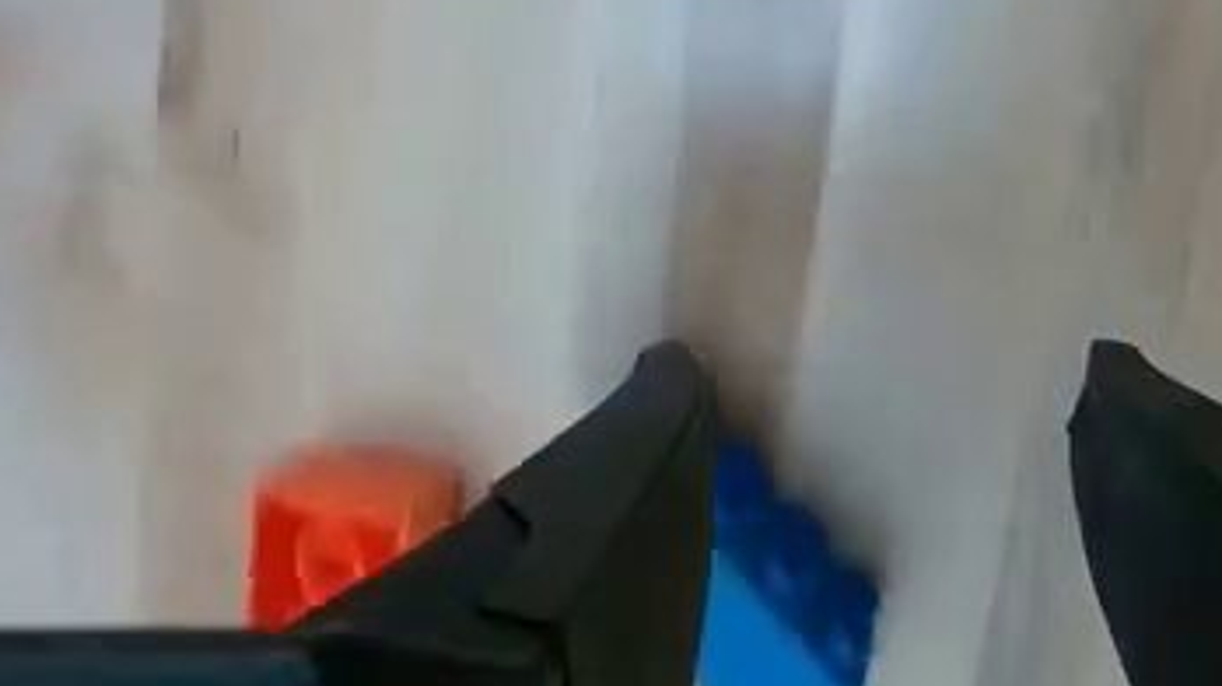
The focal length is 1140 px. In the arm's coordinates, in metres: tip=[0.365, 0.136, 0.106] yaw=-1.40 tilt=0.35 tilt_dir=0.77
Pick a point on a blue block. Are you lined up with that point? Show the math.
Blue block: pixel (782, 600)
Where the gripper would land: (951, 286)
Error right in the image ≈ -0.026 m
Error up in the image ≈ -0.050 m
Image right, in the arm's axes = (cos(yaw), sin(yaw)) = (cos(-1.40), sin(-1.40)) = (0.170, -0.985)
Image up, in the arm's axes = (-sin(yaw), cos(yaw)) = (0.985, 0.170)
Move = error right × image right + error up × image up = -0.026 × (0.170, -0.985) + (-0.050) × (0.985, 0.170) = (-0.054, 0.017) m
Goal = tip + move = (0.365, 0.136) + (-0.054, 0.017) = (0.311, 0.153) m
Length of the move = √((-0.054)² + 0.017²) = 0.057 m
Lined up (within 0.02 m)? 0.057 ≥ 0.02, so no
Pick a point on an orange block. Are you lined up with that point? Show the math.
Orange block: pixel (355, 540)
Where the gripper would land: (951, 286)
Error right in the image ≈ -0.105 m
Error up in the image ≈ -0.046 m
Image right, in the arm's axes = (cos(yaw), sin(yaw)) = (cos(-1.40), sin(-1.40)) = (0.170, -0.985)
Image up, in the arm's axes = (-sin(yaw), cos(yaw)) = (0.985, 0.170)
Move = error right × image right + error up × image up = -0.105 × (0.170, -0.985) + (-0.046) × (0.985, 0.170) = (-0.063, 0.096) m
Goal = tip + move = (0.365, 0.136) + (-0.063, 0.096) = (0.302, 0.232) m
Length of the move = √((-0.063)² + 0.096²) = 0.115 m
Lined up (within 0.02 m)? 0.115 ≥ 0.02, so no
